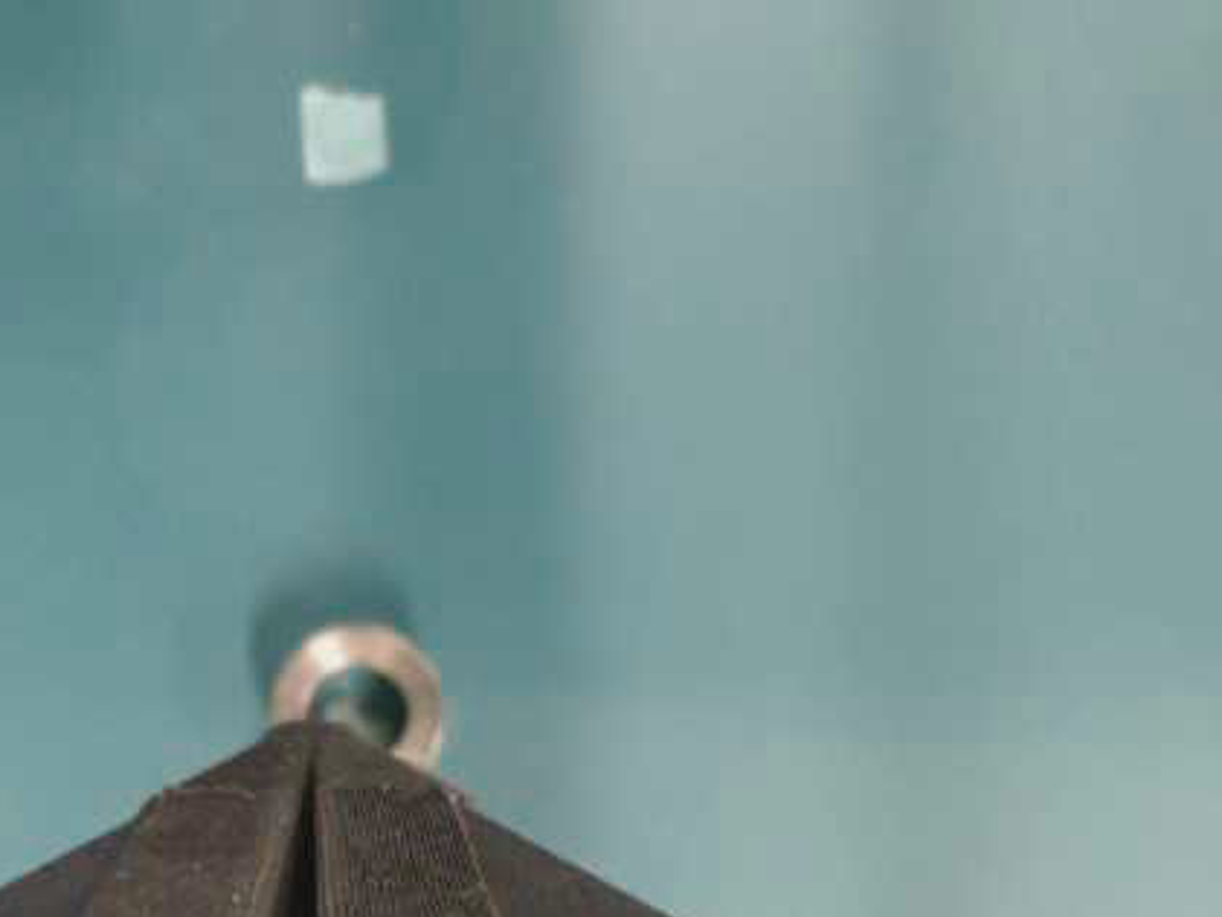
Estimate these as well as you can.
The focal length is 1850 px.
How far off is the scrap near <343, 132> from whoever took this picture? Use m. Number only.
0.259
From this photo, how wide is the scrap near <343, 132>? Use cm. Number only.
1.2
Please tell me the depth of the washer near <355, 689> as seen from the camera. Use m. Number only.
0.266
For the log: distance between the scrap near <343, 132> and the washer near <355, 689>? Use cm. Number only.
7.8
